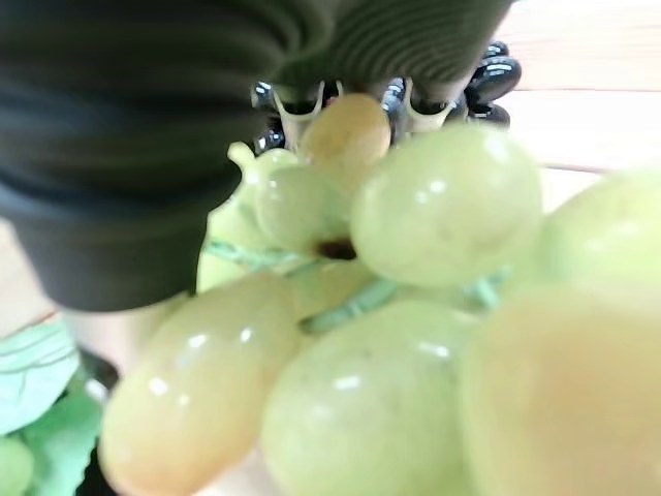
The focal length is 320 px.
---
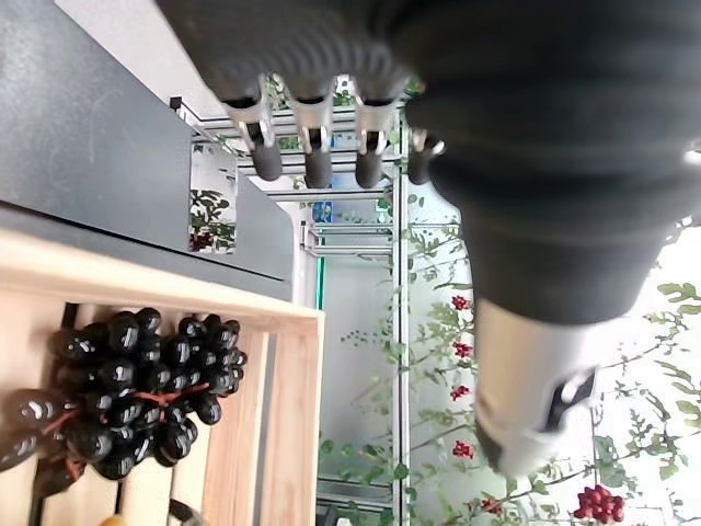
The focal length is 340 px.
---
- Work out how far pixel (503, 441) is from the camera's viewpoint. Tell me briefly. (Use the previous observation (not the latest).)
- 2.3 in, roughly.
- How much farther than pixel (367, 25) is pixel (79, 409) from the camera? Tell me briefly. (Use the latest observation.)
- Something like 5.0 in.
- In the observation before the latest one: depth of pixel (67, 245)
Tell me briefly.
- 2.4 in or so.
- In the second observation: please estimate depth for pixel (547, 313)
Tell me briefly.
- Around 2.4 in.
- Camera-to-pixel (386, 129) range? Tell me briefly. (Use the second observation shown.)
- 5.8 in from the camera.
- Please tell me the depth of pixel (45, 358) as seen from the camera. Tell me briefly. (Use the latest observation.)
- About 7.7 in from the camera.
